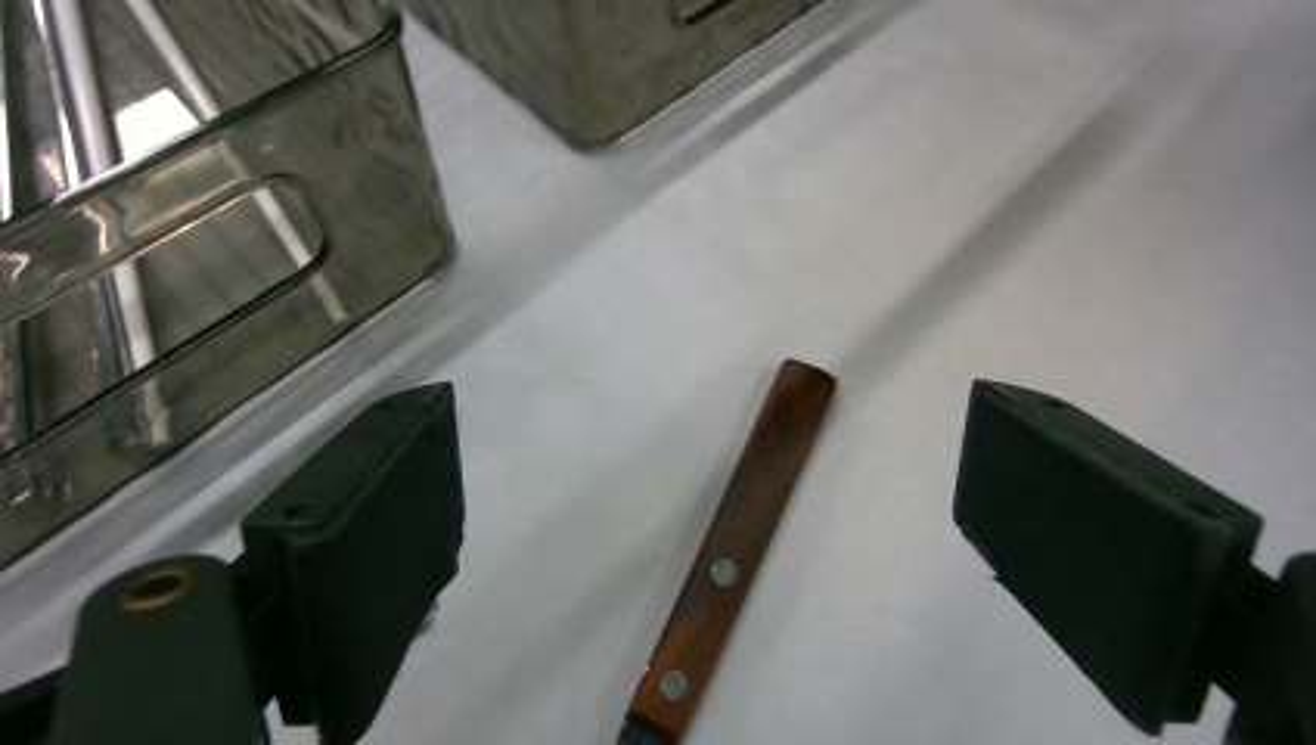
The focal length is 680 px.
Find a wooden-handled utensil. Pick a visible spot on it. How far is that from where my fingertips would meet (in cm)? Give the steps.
Where the fingertips would meet: pixel (714, 418), depth: about 11.4 cm
Wooden-handled utensil: pixel (706, 597), depth: about 15.3 cm
Forward = object depth - fingertip depth = 15.3 - 11.4 = 3.9 cm
Right of the fingertips: about 0.1 cm
Down from the fingertips: about 4.3 cm
Total distance = sqrt(forward^2 + right^2 + down^2) = sqrt(3.9^2 + 0.1^2 + 4.3^2) = 5.8 cm
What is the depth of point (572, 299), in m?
0.197
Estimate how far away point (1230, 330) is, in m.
0.206
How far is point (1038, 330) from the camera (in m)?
0.201
